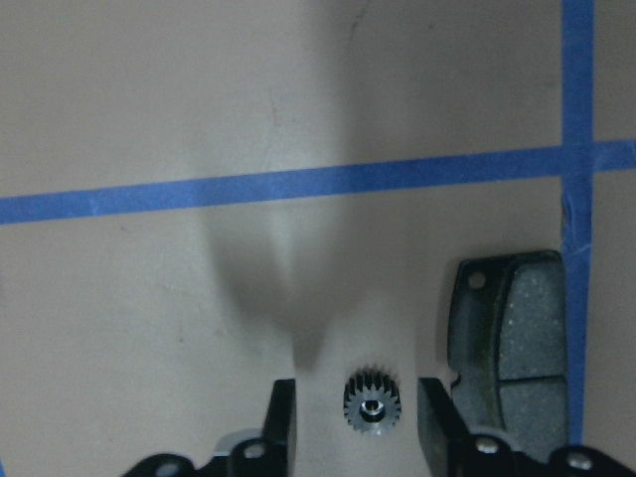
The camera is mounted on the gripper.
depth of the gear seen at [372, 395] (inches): 6.8
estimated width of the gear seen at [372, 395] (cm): 2.1
